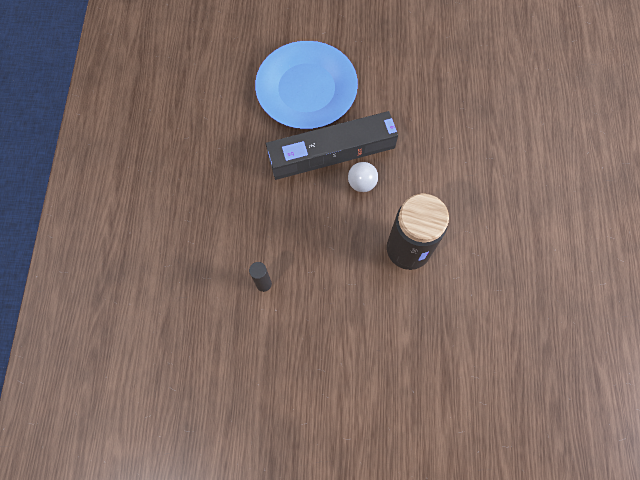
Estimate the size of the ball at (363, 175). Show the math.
True span ≈ 4.0 cm
Endpoints: (363, 162), (363, 191)
Span in pixels = 191 − 162 = 29 px
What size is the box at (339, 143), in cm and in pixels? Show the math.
True span ≈ 18.4 cm
Endpoints: (270, 161), (395, 129)
Span in pixels = √((395 − 270)² + (161 − 129)²) = 129 px
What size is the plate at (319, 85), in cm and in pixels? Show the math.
True span ≈ 15.6 cm
Endpoints: (255, 85), (357, 85)
Span in pixels = 357 − 255 = 102 px
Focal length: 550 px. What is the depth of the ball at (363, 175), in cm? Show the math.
Depth = focal length × true span ÷ span in pixels = 550 × 4.0 ÷ 29 = 75.9 cm
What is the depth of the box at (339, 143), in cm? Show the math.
Depth = focal length × true span ÷ span in pixels = 550 × 18.4 ÷ 129 = 78.4 cm
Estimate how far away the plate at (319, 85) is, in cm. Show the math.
Depth = focal length × true span ÷ span in pixels = 550 × 15.6 ÷ 102 = 84.1 cm
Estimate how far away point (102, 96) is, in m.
0.850
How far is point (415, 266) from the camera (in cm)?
73.7
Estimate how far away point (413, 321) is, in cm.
73.5
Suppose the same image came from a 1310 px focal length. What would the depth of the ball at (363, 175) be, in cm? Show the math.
Depth = focal length × true span ÷ span in pixels = 1310 × 4.0 ÷ 29 = 180.7 cm
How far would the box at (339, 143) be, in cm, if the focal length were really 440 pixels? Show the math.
Depth = focal length × true span ÷ span in pixels = 440 × 18.4 ÷ 129 = 62.8 cm
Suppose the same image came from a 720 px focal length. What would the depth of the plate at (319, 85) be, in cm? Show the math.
Depth = focal length × true span ÷ span in pixels = 720 × 15.6 ÷ 102 = 110.1 cm
